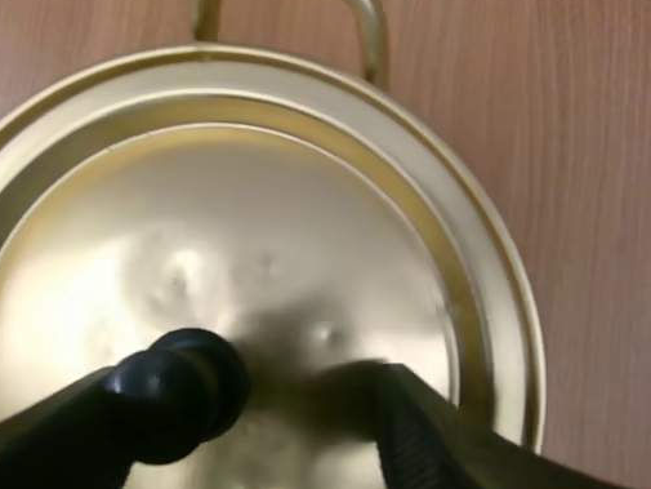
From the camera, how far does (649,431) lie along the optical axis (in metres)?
0.184

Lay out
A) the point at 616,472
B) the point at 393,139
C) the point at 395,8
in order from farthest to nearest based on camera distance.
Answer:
the point at 395,8 → the point at 616,472 → the point at 393,139

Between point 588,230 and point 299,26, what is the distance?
141 millimetres

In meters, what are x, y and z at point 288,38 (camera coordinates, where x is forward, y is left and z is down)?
(0.209, 0.016, -0.086)

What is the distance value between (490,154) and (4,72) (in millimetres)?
213

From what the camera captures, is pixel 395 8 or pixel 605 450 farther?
pixel 395 8

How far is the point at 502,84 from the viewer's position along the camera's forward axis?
0.659 feet

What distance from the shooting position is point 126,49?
0.216 meters

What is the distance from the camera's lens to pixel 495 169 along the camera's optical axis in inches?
7.79

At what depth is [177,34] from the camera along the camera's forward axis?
214 mm

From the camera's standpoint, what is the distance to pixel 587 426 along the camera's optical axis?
18.6 cm

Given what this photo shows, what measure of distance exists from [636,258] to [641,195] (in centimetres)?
2.4

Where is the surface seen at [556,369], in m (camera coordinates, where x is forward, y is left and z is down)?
(0.189, -0.087, 0.047)

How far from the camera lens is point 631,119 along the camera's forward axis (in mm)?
195

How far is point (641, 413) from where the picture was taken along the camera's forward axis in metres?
0.185

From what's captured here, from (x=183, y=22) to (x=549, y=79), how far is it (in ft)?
0.499

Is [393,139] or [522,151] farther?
[522,151]
